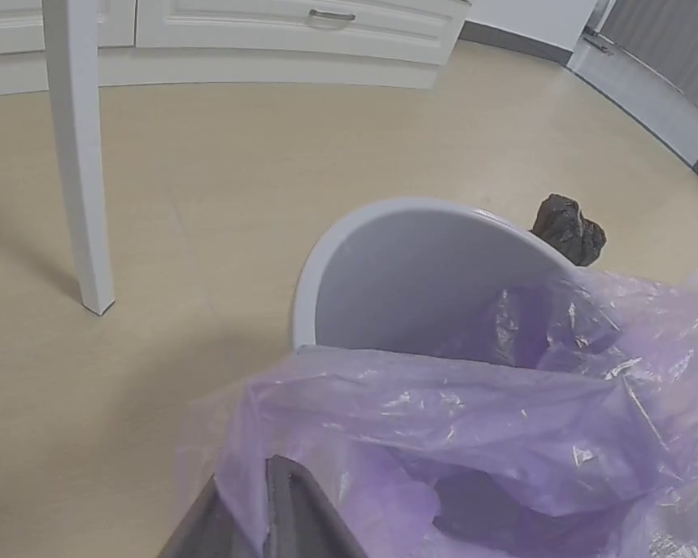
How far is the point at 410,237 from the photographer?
0.281m

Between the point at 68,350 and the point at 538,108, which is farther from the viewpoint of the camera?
the point at 538,108

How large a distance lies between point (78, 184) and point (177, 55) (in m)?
0.569

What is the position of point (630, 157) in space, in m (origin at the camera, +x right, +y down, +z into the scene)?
(1.078, -0.428, 1.444)

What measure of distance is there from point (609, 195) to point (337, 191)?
86.3 centimetres

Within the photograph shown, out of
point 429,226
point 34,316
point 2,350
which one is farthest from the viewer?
point 34,316

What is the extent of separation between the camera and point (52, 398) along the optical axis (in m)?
0.317

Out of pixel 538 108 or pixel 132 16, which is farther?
pixel 538 108

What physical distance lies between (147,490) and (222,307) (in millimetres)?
209

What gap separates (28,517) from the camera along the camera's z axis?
251 millimetres

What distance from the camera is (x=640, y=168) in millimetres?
1409

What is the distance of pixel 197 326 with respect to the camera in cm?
42.6

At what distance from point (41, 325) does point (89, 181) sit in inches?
7.38

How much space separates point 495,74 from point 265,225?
1.352 metres

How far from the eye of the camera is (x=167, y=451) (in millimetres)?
335

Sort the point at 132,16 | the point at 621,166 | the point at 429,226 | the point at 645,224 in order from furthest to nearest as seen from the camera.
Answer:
the point at 621,166, the point at 645,224, the point at 132,16, the point at 429,226

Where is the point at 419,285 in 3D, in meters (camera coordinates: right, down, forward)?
(0.052, 0.005, 0.317)

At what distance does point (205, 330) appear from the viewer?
42.5 centimetres

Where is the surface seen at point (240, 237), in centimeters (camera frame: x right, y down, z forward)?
(-13.9, -5.4, 52.9)

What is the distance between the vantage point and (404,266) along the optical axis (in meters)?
0.298

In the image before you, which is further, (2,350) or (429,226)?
(2,350)

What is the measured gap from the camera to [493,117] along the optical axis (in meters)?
1.147

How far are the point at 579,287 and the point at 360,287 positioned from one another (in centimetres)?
14.1
